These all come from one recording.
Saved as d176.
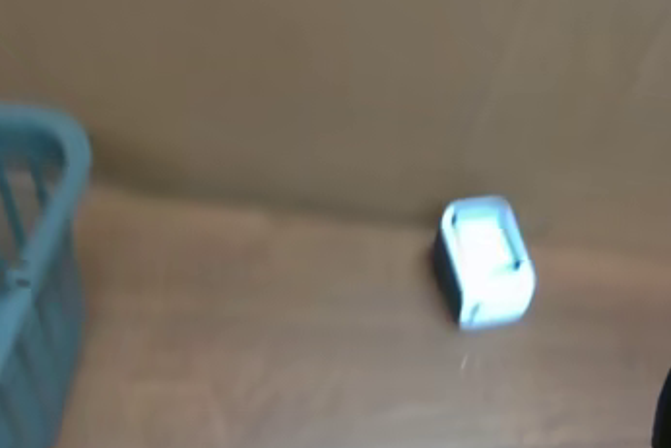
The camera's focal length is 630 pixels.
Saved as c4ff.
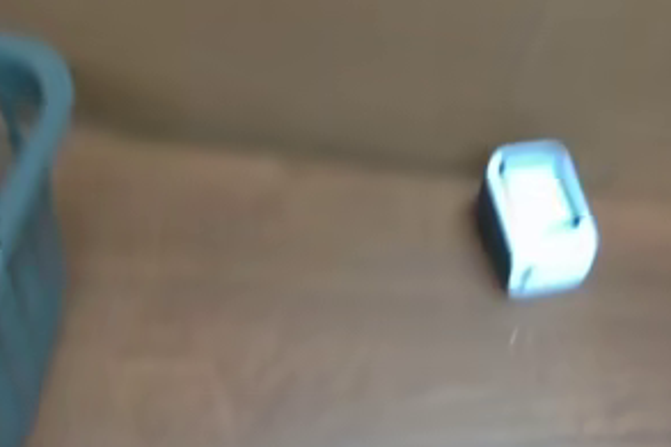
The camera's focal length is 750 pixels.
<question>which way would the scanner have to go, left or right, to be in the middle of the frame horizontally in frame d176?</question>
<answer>left</answer>
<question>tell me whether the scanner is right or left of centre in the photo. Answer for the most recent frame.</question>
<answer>right</answer>
